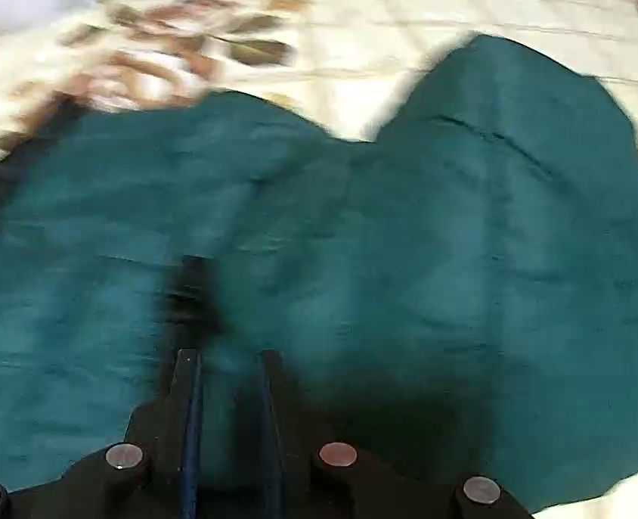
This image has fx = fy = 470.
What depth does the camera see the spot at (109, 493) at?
Around 6.2 centimetres.
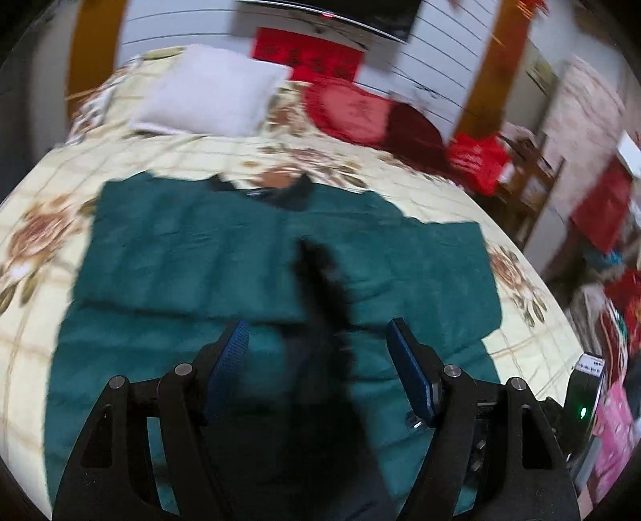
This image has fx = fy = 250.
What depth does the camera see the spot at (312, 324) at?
Around 20.1 centimetres.
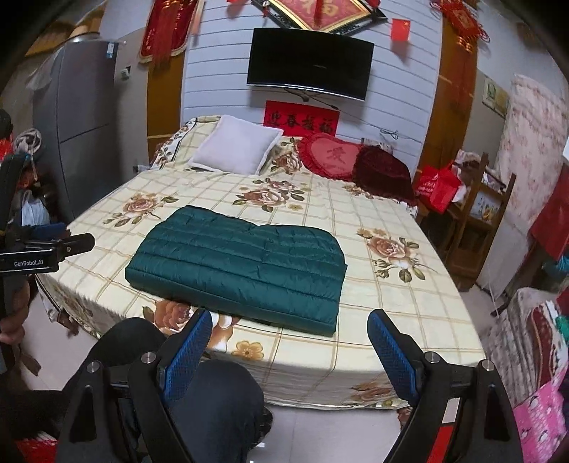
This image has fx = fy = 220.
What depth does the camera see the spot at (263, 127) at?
Around 111.4 centimetres.
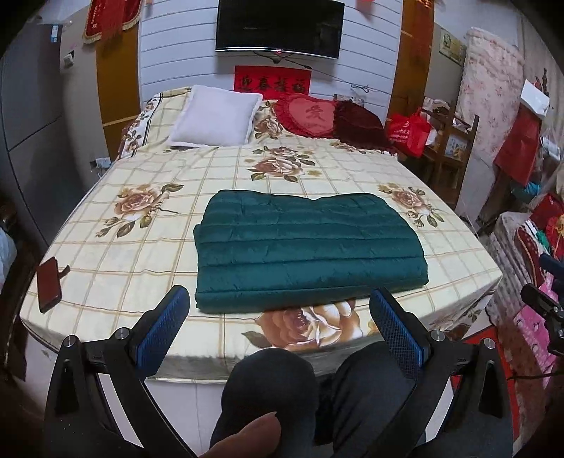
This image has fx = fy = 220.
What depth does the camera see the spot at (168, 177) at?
Around 67.4 centimetres.
